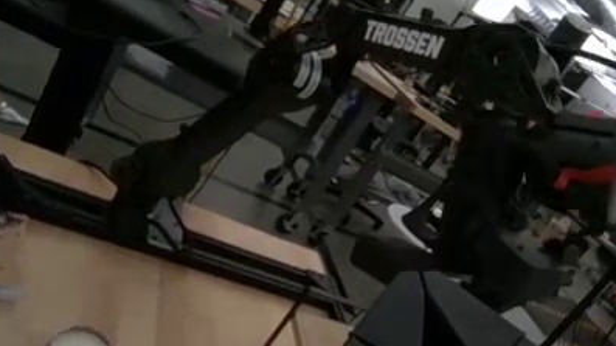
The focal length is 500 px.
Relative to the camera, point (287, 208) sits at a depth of 3.1 m.
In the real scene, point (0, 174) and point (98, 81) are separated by 0.5 m, point to point.
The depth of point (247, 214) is 2.8 m.
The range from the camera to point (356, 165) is 3.0 m.
